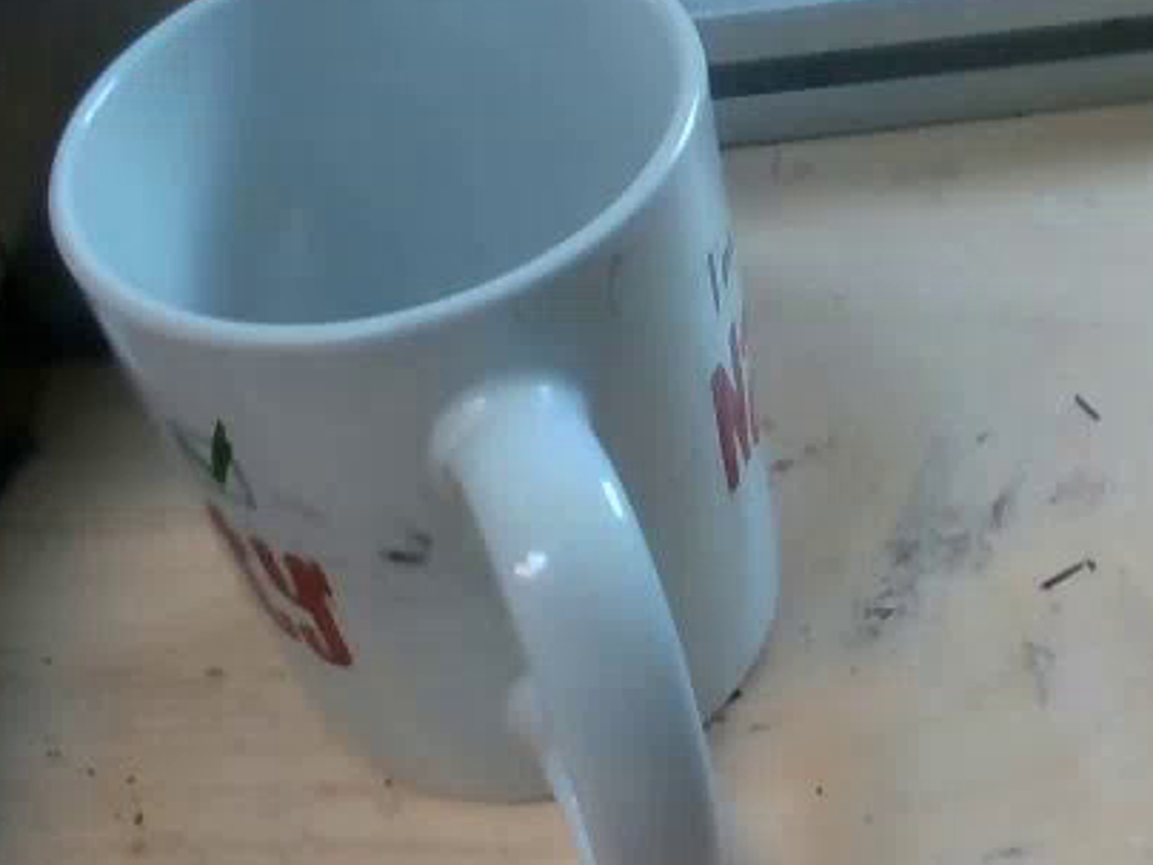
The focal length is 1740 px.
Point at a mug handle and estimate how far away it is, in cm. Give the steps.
Position in the image: (606, 709)
Endpoints: (528, 668), (672, 624)
Apparent span = √((672 - 528)² + (668 - 624)²) = 151 px
Actual span ≈ 1.7 cm
Depth = focal length · actual span / apparent span = 1740 · 1.7 / 151 = 19.6 cm
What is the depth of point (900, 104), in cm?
35.4
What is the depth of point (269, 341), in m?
0.197
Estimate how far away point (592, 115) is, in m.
0.247
